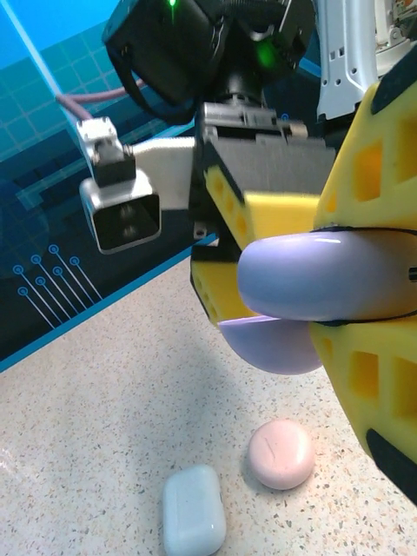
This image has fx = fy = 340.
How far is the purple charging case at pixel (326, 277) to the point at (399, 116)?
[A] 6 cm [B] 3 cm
B

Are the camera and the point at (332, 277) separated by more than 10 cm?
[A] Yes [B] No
B

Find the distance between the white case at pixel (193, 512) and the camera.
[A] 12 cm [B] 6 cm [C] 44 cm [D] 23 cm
D

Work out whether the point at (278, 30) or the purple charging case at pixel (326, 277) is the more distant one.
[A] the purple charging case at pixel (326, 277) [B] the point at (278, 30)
B

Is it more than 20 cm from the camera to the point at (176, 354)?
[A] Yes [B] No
A

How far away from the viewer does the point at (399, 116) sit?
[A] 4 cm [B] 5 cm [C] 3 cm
B

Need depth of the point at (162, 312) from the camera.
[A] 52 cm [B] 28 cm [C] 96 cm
A

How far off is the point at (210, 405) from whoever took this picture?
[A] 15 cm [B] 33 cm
B

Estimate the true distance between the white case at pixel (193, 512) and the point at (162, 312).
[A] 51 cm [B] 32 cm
B

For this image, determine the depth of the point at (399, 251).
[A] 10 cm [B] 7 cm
B

